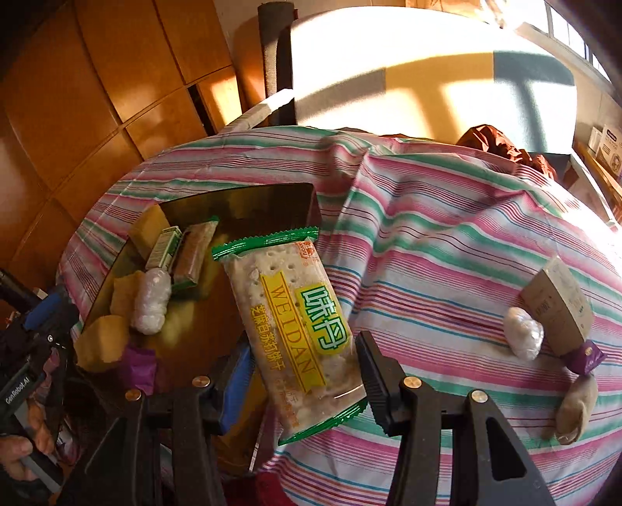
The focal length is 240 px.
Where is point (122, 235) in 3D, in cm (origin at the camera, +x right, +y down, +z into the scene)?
(-38.6, -7.7, 39.1)

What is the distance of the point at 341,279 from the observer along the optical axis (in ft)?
0.746

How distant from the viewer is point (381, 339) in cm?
19.2

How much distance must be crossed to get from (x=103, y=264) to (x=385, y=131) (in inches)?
36.89

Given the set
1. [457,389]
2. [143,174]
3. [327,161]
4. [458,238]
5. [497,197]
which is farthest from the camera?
[143,174]

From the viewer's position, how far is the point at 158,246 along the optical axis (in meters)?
0.283

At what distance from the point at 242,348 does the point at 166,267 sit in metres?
0.230

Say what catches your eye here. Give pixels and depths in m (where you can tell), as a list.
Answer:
- purple packet (587, 358)
- tan carton (556, 308)
- green-edged cracker packet (296, 319): 0.107 m
- cloth (447, 253): 0.225 m

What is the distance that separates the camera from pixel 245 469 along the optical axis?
0.112 meters

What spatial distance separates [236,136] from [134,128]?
2.102 feet

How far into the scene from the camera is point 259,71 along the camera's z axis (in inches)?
36.86

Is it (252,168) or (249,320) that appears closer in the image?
(249,320)

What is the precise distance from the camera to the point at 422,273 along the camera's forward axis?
8.67 inches

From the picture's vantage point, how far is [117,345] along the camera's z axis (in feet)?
0.640

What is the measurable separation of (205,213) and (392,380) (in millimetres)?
321

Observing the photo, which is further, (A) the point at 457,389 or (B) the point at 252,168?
(B) the point at 252,168

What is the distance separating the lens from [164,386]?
20.0 centimetres

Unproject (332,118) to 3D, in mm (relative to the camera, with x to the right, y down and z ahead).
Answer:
(106, -598, 787)
